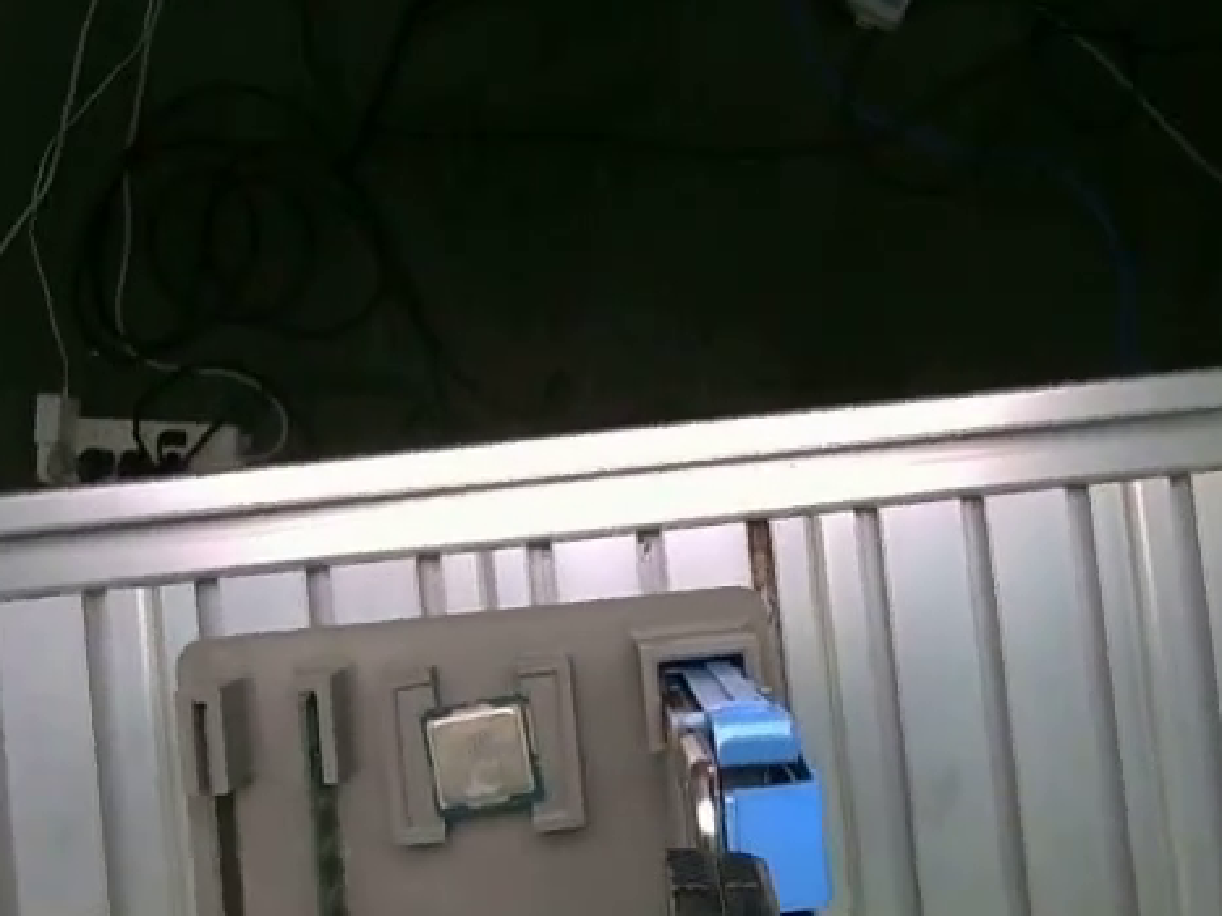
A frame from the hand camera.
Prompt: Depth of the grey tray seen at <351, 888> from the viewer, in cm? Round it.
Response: around 36 cm

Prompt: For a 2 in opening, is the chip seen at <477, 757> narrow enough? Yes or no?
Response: yes

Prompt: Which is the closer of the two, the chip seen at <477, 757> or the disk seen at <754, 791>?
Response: the disk

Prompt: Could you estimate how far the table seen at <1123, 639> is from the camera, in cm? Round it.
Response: around 38 cm

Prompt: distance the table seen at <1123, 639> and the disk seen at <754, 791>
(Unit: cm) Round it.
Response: around 23 cm

